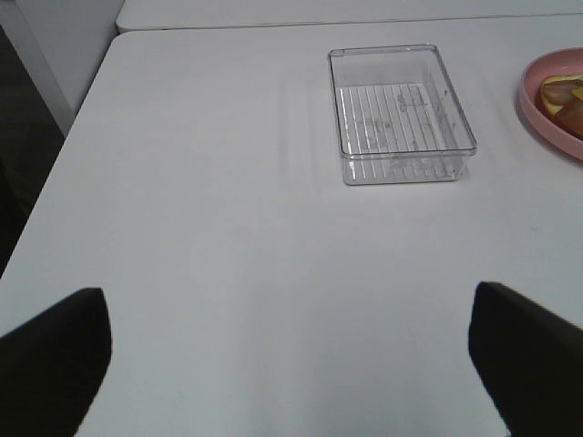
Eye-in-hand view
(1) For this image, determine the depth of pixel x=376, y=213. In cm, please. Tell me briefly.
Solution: The z-distance from the camera to pixel x=376, y=213 is 45.4cm.
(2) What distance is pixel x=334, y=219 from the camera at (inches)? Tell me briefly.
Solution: The z-distance from the camera to pixel x=334, y=219 is 17.8in.
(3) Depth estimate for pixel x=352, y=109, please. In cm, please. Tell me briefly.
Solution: Measured from the camera, pixel x=352, y=109 is 56.2cm away.
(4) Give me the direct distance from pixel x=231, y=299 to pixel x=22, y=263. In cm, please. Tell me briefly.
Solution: Measured in 3D, the distance from pixel x=231, y=299 to pixel x=22, y=263 is 20.8cm.
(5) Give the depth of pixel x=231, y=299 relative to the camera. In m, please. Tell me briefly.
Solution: From where the picture was taken, pixel x=231, y=299 is about 0.397m away.
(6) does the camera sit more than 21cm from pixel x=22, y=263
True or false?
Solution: True.
